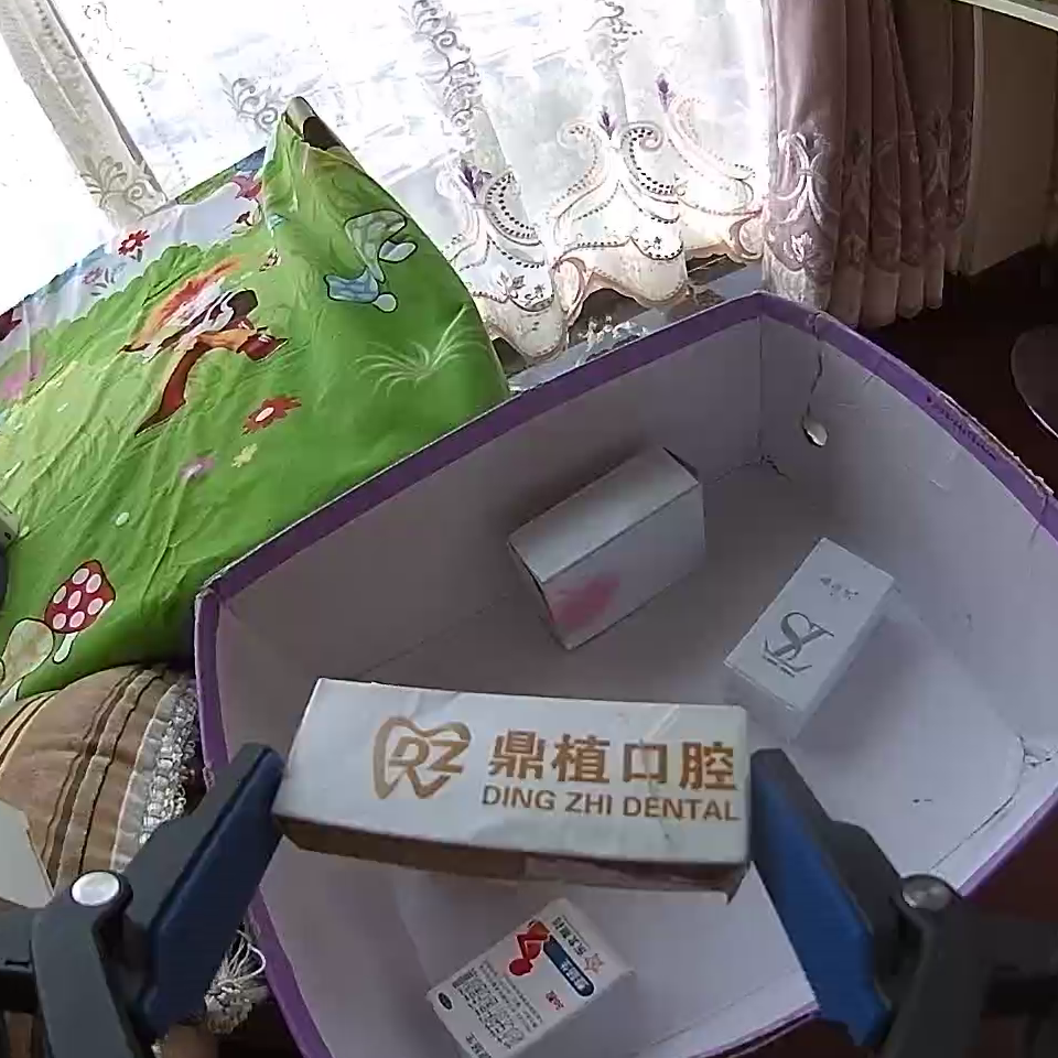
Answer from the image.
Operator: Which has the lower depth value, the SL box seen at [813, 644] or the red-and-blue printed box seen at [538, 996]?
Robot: red-and-blue printed box
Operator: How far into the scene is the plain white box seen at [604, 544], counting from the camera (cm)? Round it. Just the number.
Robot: 29
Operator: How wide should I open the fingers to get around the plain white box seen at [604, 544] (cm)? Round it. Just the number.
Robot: 9
